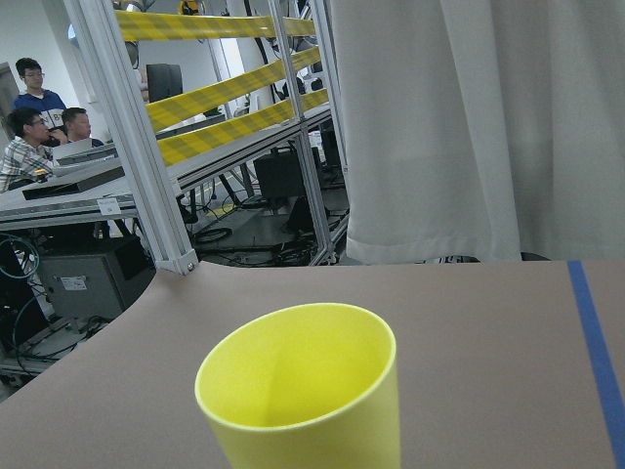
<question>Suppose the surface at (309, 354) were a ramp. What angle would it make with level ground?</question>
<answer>82°.</answer>
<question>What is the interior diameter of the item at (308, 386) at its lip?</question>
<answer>3 inches.</answer>
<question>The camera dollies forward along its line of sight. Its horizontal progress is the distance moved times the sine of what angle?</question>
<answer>72°.</answer>
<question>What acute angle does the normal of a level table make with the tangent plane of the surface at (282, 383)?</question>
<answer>7°.</answer>
